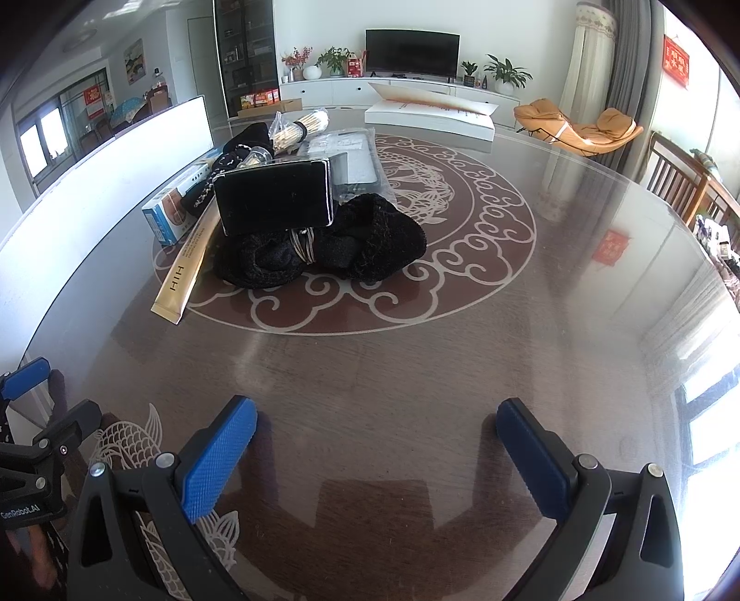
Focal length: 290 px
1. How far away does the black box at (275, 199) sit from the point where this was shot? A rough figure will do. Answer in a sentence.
The estimated depth of the black box at (275, 199) from the camera is 5in.
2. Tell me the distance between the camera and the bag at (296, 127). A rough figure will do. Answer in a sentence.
The bag at (296, 127) has a depth from the camera of 11in.
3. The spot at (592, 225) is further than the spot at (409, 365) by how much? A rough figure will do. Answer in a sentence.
The spot at (592, 225) is farther from the camera than the spot at (409, 365) by 3in.
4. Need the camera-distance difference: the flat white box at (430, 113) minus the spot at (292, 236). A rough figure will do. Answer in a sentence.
The depth offset of the flat white box at (430, 113) relative to the spot at (292, 236) is 8in.
